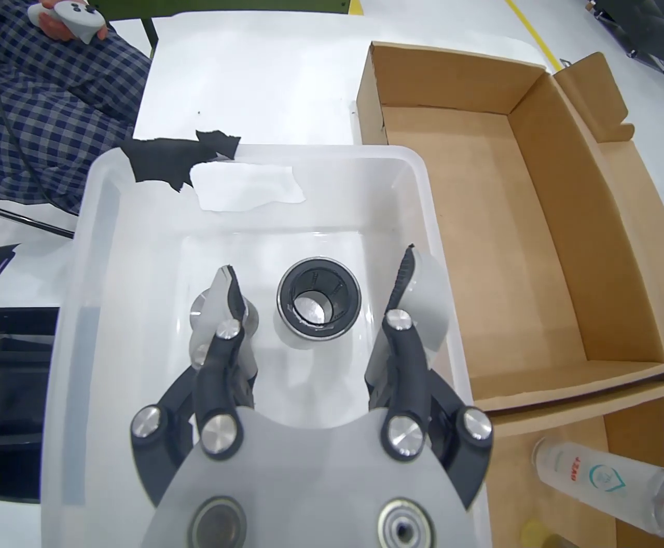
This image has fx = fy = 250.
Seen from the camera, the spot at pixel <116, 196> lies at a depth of 5.8 inches.
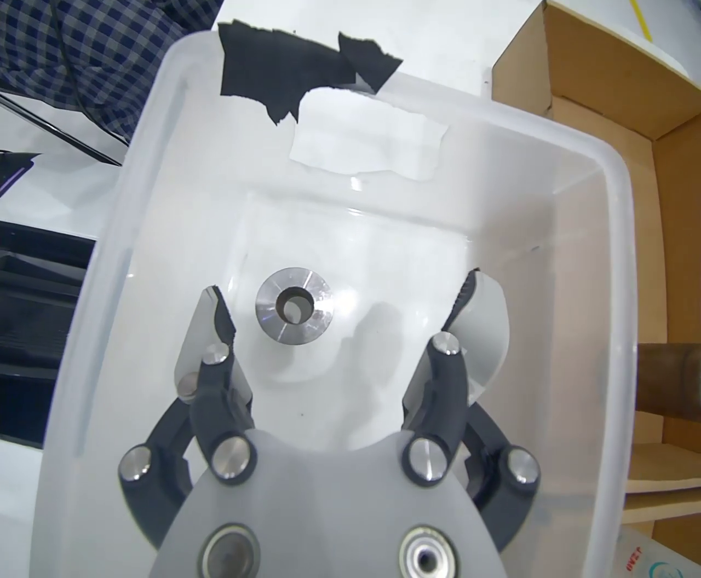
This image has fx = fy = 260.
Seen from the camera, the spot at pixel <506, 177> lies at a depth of 5.3 inches.
